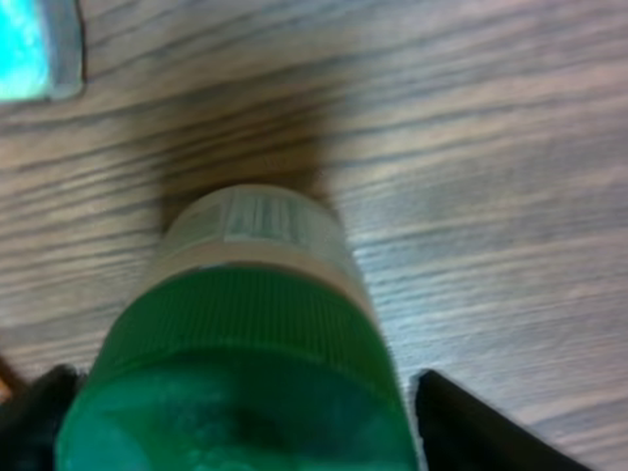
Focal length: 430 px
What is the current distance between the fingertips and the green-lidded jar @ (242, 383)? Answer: 1.4 in
